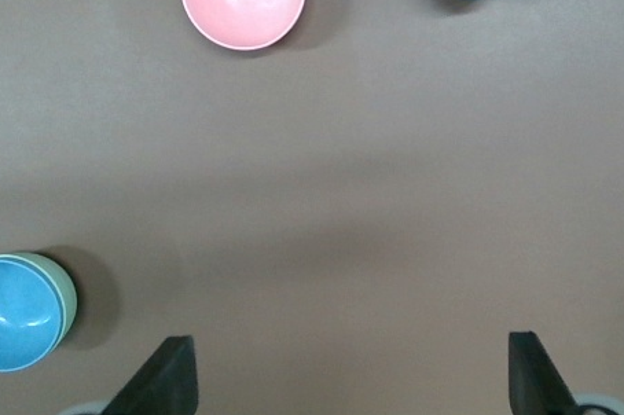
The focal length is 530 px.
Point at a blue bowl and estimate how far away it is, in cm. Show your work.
Location: (3, 305)
Opposite edges: (4, 260), (4, 371)
Size in the image = 371 - 260 = 111 px
Real size: about 13.1 cm
Distance from the camera = focal length * real size / size in the image = 530 * 13.1 / 111 = 62.5 cm
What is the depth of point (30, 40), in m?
0.633
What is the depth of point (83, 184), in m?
0.651
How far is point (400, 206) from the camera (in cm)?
61.9
